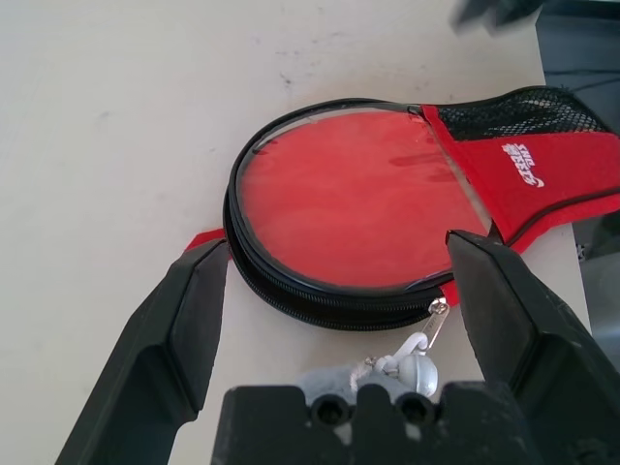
Q1. Tell me the distance from the camera to the spot at pixel (98,227). In metres, please.
A1. I'd say 0.280 metres.

Q2. Of the spot at pixel (113,128) and the spot at pixel (185,268), which is a longer way from the camera?
A2. The spot at pixel (113,128), by depth.

Q3. Please report the distance between the lens and the spot at pixel (583,111). In metres, please.
A3. Somewhere near 0.299 metres.

Q4. Depth reading at the spot at pixel (101,244) (metres)?
A4. It's about 0.271 metres away.

Q5. Compare the depth of the spot at pixel (79,64) and the spot at pixel (455,315). Which is farther?
A5. The spot at pixel (79,64) is more distant.

